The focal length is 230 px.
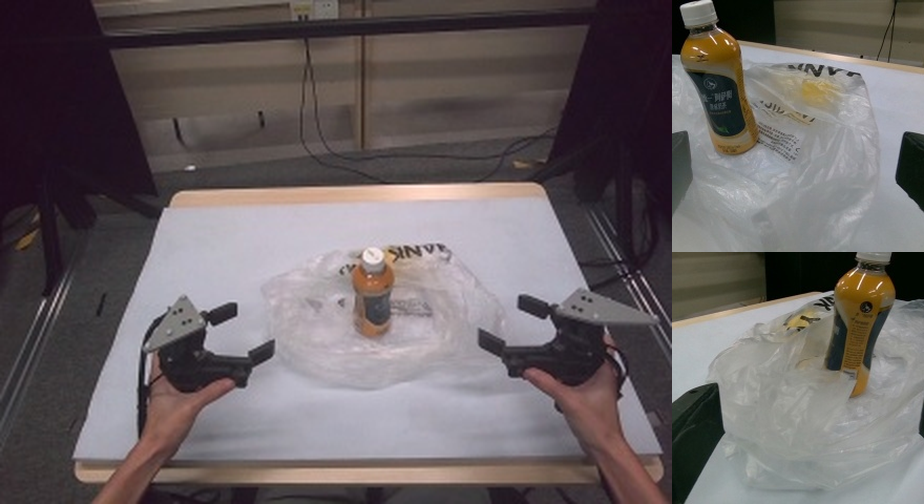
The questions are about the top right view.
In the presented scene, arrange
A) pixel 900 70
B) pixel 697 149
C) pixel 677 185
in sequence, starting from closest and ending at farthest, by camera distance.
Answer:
pixel 677 185 < pixel 697 149 < pixel 900 70

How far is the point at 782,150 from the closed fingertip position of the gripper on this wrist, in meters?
0.16

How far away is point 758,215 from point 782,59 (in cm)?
40.5

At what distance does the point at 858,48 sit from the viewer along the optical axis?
1607 millimetres

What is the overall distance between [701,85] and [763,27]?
4.318ft

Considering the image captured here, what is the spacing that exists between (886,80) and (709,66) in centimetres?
30.6

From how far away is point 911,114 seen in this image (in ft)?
1.05

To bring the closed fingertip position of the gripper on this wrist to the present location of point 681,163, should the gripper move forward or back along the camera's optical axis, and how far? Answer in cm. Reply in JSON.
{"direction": "back", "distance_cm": 3.2}

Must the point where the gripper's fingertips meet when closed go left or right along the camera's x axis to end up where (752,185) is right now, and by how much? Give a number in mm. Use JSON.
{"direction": "left", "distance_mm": 43}

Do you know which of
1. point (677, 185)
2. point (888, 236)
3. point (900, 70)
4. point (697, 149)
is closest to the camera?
point (677, 185)

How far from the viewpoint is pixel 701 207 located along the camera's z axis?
0.703 ft

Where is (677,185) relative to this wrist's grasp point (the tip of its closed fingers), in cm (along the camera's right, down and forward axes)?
(-3.9, 1.5, -3.5)

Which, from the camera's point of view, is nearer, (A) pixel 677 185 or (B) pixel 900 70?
(A) pixel 677 185

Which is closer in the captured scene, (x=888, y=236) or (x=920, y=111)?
(x=888, y=236)

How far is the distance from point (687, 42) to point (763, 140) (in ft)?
0.47

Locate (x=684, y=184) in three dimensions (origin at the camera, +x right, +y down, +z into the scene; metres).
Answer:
(-0.044, 0.023, 0.084)

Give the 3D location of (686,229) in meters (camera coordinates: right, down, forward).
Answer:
(-0.103, 0.096, 0.199)

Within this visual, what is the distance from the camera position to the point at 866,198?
21.9 cm

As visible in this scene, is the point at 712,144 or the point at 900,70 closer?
the point at 712,144

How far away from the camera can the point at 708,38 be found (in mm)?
200

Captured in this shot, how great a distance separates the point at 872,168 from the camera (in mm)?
242

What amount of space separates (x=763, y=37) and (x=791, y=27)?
1.511ft

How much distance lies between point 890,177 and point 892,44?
144.0cm

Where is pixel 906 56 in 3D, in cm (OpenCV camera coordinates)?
(65.8, -42.7, 147.0)

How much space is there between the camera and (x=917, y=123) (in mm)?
304

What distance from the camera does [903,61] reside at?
1496 millimetres

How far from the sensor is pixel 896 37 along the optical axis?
4.723ft
